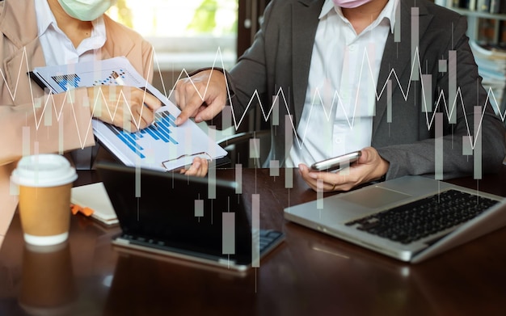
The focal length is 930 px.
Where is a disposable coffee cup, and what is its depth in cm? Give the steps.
Position in the image: (44, 197)
Edges: (43, 154), (45, 245)
Size in the image = √((45 − 43)² + (245 − 154)²) = 91 px
Actual size ≈ 13.1 cm
Depth = focal length × actual size ÷ size in the image = 930 × 13.1 ÷ 91 = 133.9 cm
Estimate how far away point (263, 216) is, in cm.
150.5
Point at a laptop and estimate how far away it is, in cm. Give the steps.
Position in the image: (185, 218)
Edges: (99, 176), (272, 249)
Size in the image = √((272 − 99)² + (249 − 176)²) = 188 px
Actual size ≈ 26.7 cm
Depth = focal length × actual size ÷ size in the image = 930 × 26.7 ÷ 188 = 132.1 cm
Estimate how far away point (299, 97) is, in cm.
217.7
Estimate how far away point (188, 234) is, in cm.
134.4
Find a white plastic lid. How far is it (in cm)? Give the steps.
Position in the image: (44, 170)
Edges: (12, 172), (74, 170)
Size in the image = √((74 − 12)² + (172 − 170)²) = 62 px
Actual size ≈ 8.9 cm
Depth = focal length × actual size ÷ size in the image = 930 × 8.9 ÷ 62 = 133.5 cm
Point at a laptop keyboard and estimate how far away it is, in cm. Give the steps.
Position in the image: (263, 239)
Edges: (123, 238), (278, 239)
Size in the image = √((278 − 123)² + (239 − 238)²) = 155 px
Actual size ≈ 23.2 cm
Depth = focal length × actual size ÷ size in the image = 930 × 23.2 ÷ 155 = 139.2 cm
